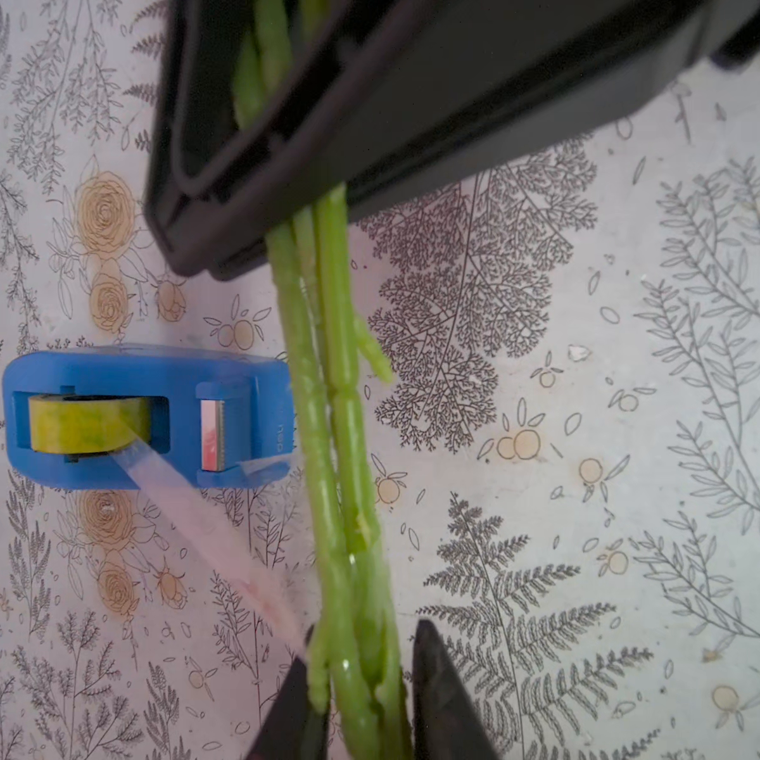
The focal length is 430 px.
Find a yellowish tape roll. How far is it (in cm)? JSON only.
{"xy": [73, 425], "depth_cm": 15.8}
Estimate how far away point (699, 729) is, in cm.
15.2
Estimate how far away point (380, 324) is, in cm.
17.4
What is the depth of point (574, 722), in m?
0.165
